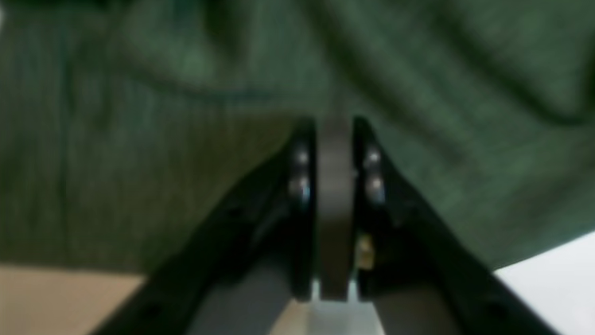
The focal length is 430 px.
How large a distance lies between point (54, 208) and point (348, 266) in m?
0.080

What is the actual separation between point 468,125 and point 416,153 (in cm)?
1.6

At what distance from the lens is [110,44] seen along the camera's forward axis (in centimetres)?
11.8

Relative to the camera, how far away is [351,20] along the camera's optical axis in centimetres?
11.3

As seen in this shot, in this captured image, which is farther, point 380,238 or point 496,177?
point 496,177

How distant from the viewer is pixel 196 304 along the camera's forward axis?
0.064 metres

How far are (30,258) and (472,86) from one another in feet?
0.423

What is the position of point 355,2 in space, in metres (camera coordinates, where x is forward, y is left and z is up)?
(0.114, -0.016, 0.044)

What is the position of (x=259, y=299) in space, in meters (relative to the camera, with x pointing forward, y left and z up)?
(0.087, 0.007, -0.026)

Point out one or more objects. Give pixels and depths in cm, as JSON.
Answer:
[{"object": "shirt", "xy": [367, 36], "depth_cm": 11.4}]

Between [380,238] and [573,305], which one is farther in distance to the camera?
[573,305]

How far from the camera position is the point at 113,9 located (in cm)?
12.0

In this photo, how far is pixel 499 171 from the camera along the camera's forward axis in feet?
0.383

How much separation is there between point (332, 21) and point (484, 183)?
0.061 meters

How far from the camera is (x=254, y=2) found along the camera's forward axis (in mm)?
113

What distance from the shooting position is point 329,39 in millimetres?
116

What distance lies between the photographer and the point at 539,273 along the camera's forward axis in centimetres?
11.9
